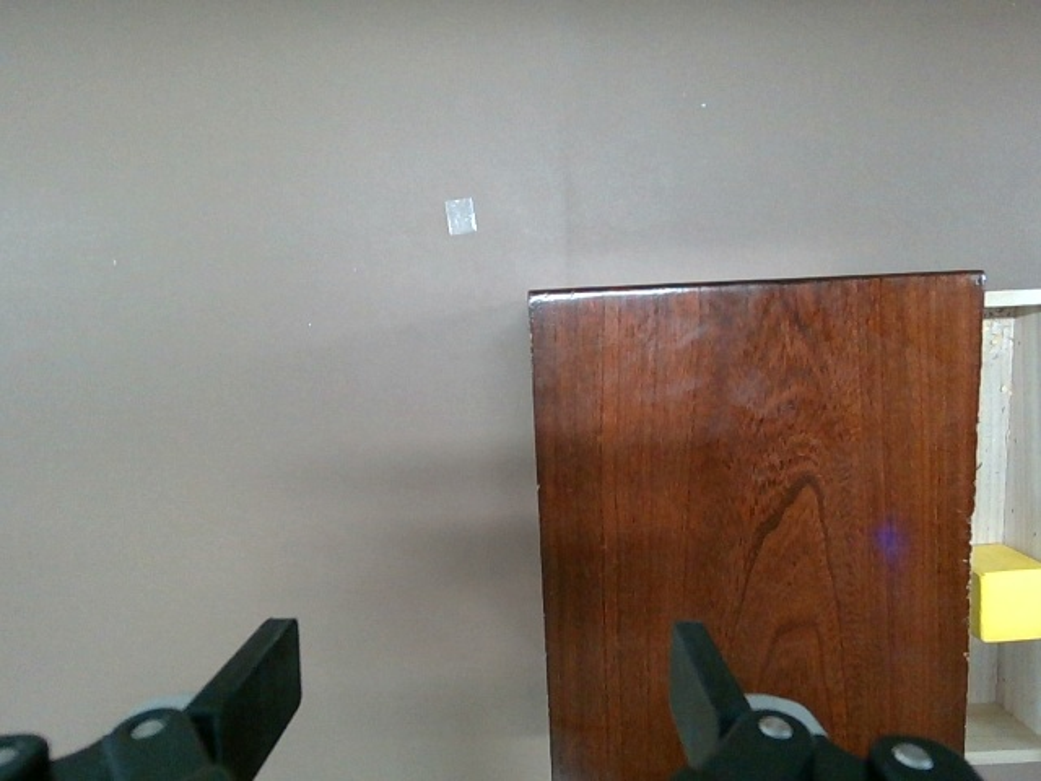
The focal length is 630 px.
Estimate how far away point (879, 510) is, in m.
0.367
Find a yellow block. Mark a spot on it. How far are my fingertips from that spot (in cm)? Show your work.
Where the fingertips would meet: at (486, 636), depth ≈ 16.4 cm
Yellow block: at (1006, 576), depth ≈ 41.4 cm
Forward = object depth − fingertip depth = 41.4 − 16.4 = 25.0 cm
Right of the fingertips ≈ 32.9 cm
Down from the fingertips ≈ 5.7 cm
Total distance = √(forward² + right² + down²) = √(25.0² + 32.9² + 5.7²) = 41.7 cm
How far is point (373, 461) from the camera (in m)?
0.582
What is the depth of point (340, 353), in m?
0.570
